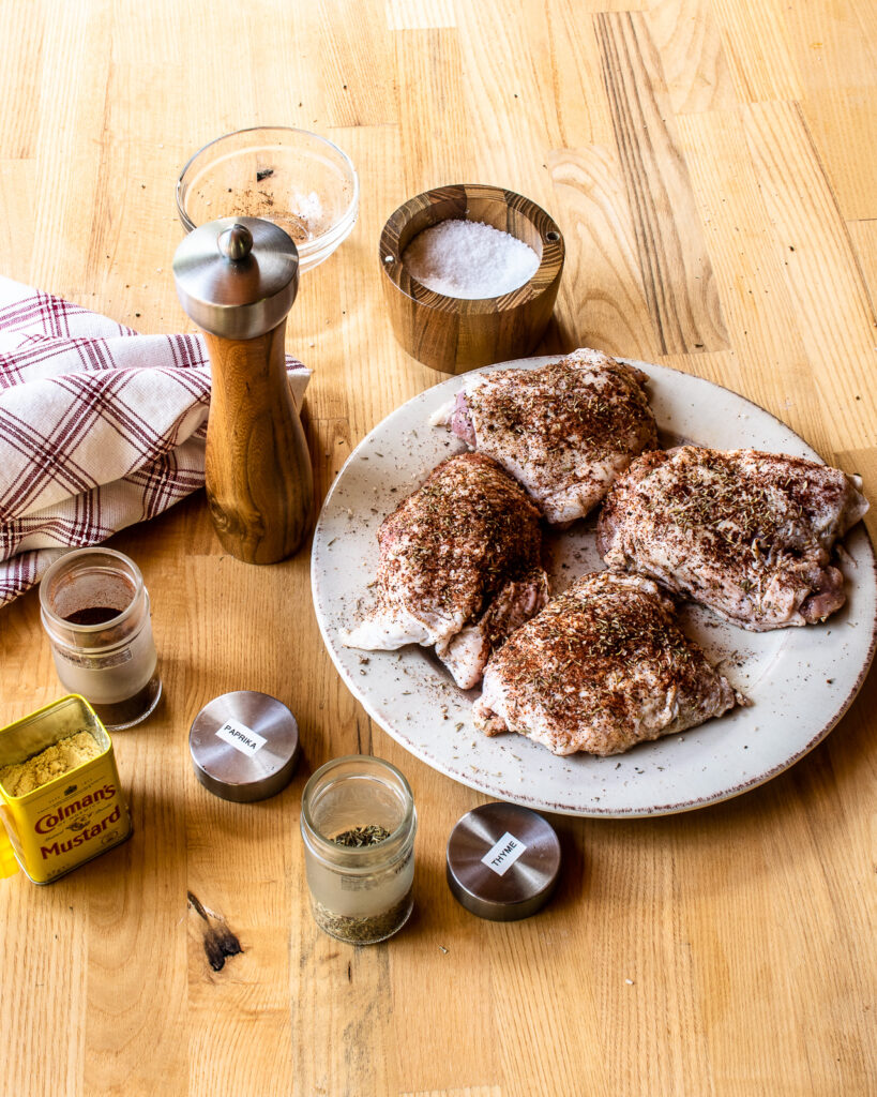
How far into the scene is the glass bowl, counting from the camera?
1. 43.4 inches
2. 21.0 inches
Answer: 1
the glass bowl how wide
1. 4.3 inches
2. 1.6 inches
3. 2.6 inches
Answer: 1
Do you know how wide the glass jar of dried thyme at [359, 847] is?
1. 1.9 inches
2. 2.9 inches
3. 1.3 inches
4. 0.8 inches
Answer: 1
Estimate the physical length of the glass jar of dried thyme at [359, 847] from the picture.
1. 6.5 inches
2. 1.7 inches
3. 3.3 inches
Answer: 3
